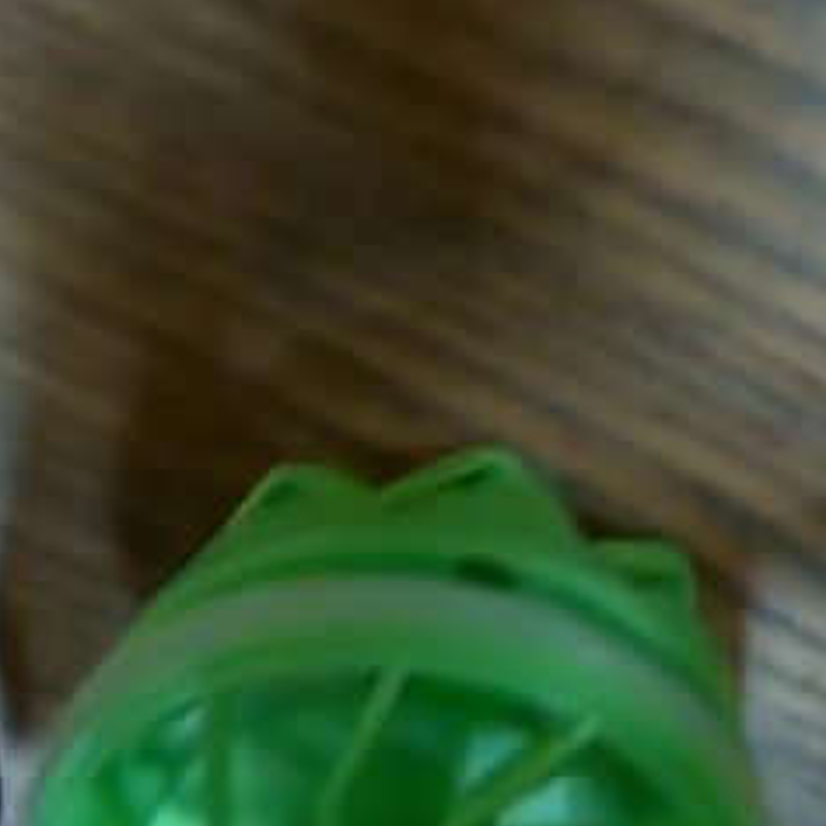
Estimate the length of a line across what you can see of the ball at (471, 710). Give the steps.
True size ~ 4.3 cm
Edges: (68, 710), (736, 710)
Size in pixels = 736 - 68 = 668 px
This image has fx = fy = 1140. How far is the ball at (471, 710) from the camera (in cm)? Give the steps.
Distance = focal length * true size / size in pixels = 1140 * 4.3 / 668 = 7.3 cm
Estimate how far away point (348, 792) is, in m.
0.07
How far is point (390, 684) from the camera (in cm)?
6.9
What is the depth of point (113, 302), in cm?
8.5
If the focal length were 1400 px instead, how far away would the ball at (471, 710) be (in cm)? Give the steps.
Distance = focal length * true size / size in pixels = 1400 * 4.3 / 668 = 9.0 cm
